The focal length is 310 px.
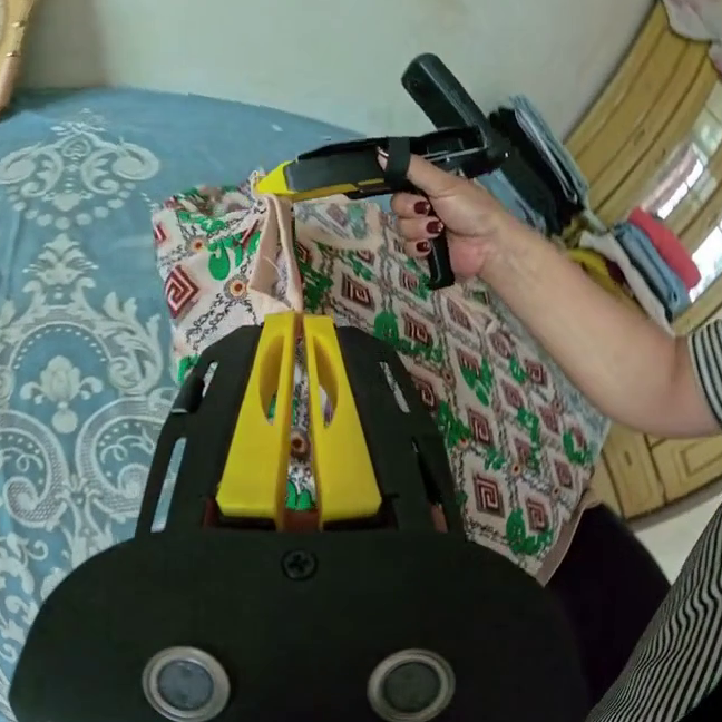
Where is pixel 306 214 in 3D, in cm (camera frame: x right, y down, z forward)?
(-6.5, -18.7, 36.7)

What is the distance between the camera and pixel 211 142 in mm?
348

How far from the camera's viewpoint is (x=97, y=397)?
155 mm

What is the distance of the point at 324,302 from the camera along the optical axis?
0.994ft

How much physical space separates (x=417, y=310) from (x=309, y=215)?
0.18 m

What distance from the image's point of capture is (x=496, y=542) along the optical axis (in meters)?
0.26

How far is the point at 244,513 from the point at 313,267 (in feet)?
0.95

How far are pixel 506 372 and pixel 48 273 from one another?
51.9cm

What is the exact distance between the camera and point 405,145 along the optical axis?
0.582ft

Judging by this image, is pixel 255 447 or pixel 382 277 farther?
pixel 382 277

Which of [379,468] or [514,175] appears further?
[514,175]

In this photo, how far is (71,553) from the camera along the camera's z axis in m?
0.11

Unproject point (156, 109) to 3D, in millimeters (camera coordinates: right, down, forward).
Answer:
(-315, -409, 324)

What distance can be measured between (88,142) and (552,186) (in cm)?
103.0

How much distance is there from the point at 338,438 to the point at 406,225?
187mm

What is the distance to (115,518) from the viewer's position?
0.431 feet

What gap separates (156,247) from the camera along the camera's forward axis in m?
0.23

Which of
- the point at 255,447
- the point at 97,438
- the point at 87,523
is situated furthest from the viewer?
the point at 97,438

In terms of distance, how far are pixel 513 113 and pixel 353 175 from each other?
91.7 cm

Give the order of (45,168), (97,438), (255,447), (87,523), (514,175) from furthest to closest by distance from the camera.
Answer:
(514,175) > (45,168) > (97,438) > (87,523) > (255,447)

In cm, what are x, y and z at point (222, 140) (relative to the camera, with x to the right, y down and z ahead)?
(-19.8, -33.3, 36.3)

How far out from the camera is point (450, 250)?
9.02 inches

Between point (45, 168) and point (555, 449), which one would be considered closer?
point (45, 168)
